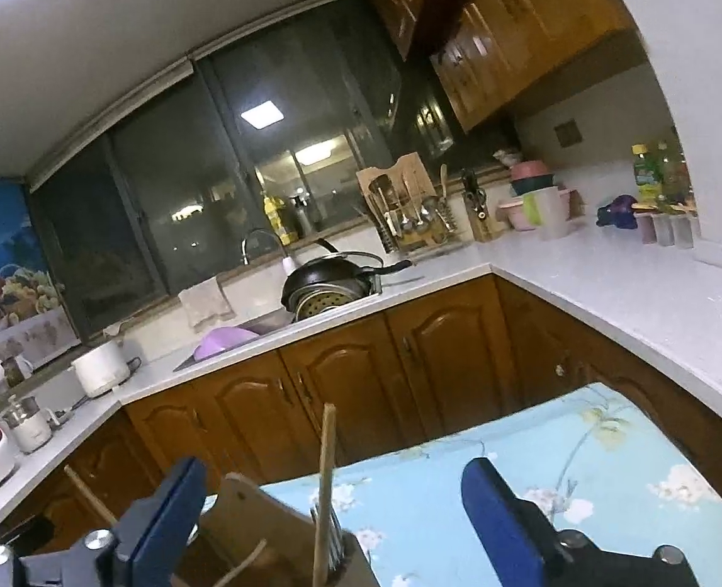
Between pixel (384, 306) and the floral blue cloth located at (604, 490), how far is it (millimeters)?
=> 832 mm
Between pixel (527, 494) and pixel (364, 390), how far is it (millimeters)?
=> 833 mm
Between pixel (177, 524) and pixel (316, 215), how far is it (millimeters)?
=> 1640 mm
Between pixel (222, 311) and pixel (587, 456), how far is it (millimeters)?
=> 1510 mm
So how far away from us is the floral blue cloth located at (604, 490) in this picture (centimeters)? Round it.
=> 26 cm
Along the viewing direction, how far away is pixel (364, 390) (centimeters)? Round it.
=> 111 cm
